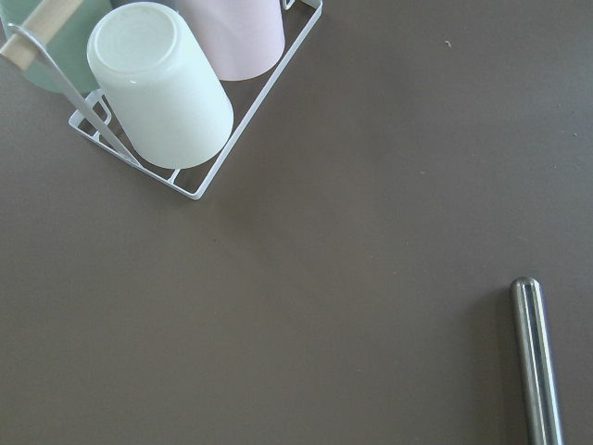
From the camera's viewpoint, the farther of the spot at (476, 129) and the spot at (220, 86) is the spot at (476, 129).
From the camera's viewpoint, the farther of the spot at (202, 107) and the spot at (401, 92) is the spot at (401, 92).
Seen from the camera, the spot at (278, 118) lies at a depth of 15.9 inches.
